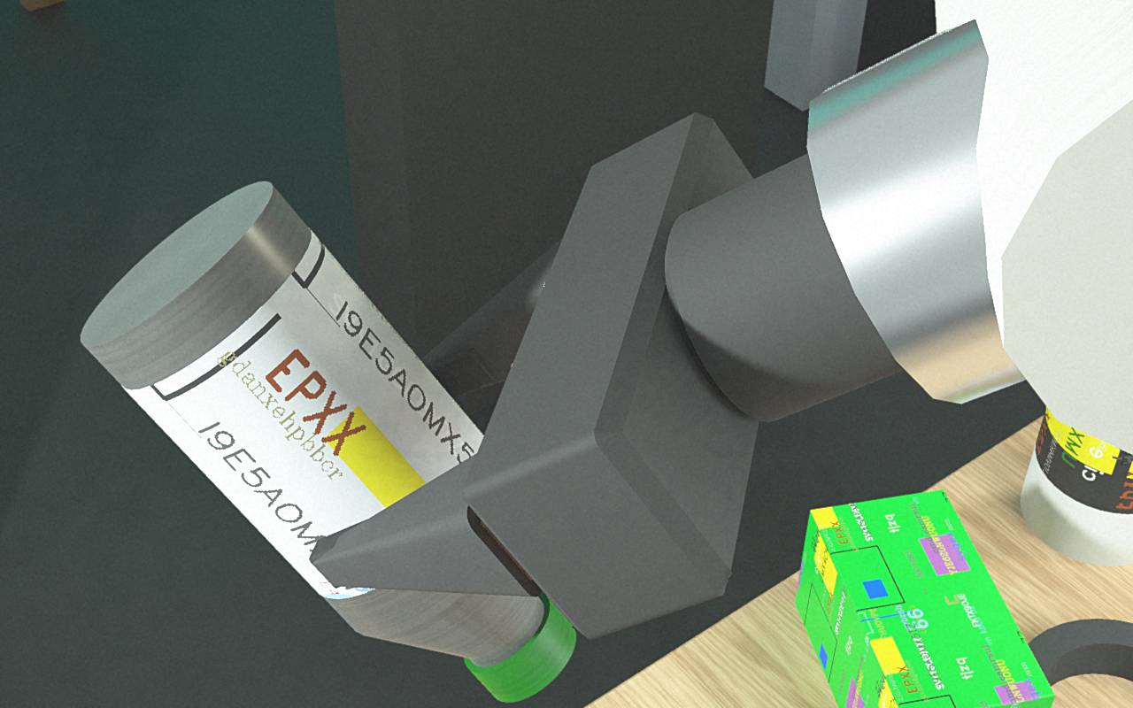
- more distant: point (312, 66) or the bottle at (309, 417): point (312, 66)
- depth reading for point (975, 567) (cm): 73.9
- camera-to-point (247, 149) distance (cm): 270.9
